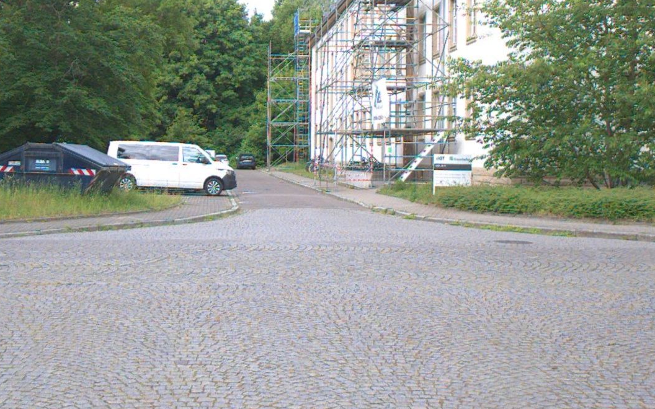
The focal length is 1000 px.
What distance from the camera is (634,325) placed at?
375 inches

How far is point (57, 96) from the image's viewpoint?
5354cm

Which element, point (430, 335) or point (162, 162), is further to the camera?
point (162, 162)

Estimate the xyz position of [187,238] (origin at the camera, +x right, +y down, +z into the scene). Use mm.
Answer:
(-2476, 571, 17595)

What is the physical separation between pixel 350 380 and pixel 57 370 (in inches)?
81.0

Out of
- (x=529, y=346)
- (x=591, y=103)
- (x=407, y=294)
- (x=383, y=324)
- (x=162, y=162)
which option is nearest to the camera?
(x=529, y=346)

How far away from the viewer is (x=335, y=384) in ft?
22.4

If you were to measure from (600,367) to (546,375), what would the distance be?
56 centimetres

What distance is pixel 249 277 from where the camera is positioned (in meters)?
12.2

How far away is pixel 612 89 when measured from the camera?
91.9 ft

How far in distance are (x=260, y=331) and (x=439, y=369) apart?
1.88 meters

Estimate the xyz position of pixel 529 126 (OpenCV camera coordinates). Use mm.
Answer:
(6577, -2435, 33445)

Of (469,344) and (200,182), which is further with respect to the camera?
(200,182)

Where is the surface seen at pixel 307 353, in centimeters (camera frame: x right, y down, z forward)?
(-16, 109, 778)

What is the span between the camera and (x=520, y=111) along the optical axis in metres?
28.5

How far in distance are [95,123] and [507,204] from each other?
36.7m

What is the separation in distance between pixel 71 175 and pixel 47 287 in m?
14.6

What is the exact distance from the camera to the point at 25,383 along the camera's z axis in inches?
261

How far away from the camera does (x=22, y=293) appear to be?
1060 cm

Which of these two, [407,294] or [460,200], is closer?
[407,294]

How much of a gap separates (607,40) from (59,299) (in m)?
20.3

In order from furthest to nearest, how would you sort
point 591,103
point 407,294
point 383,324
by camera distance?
point 591,103 > point 407,294 > point 383,324

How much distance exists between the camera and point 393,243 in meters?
16.9
